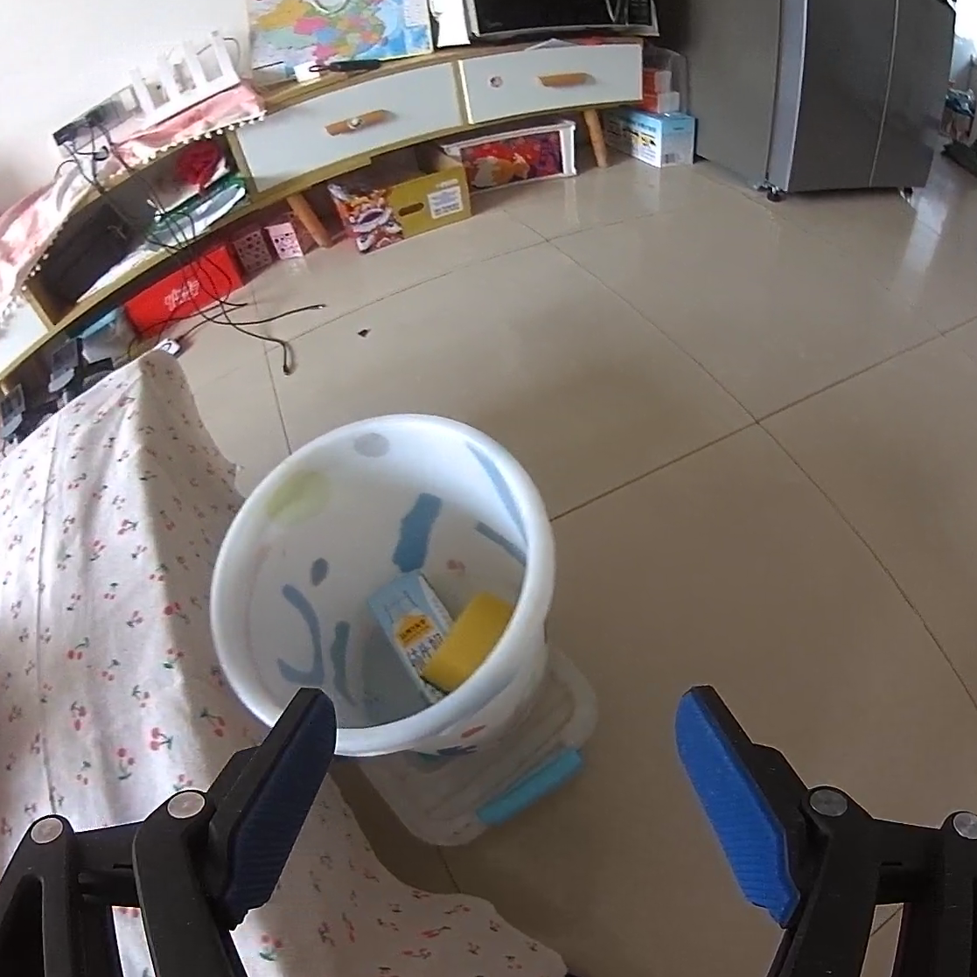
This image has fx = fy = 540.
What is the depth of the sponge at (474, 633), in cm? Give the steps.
Real size ≈ 7.5 cm
Edges: (438, 688), (498, 598)
Size in pixels = sqrt((498 - 438)^2 + (688 - 598)^2) = 108 px
Depth = focal length * real size / size in pixels = 540 * 7.5 / 108 = 37.5 cm
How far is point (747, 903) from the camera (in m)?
0.397
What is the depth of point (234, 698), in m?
0.253
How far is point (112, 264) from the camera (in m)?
0.827
